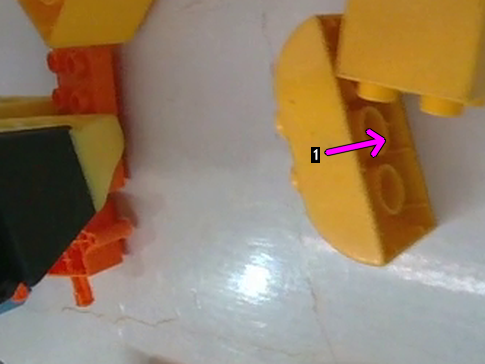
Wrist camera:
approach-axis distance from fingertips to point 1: 6.4 centimetres
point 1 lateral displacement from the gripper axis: Right by 4.5 centimetres
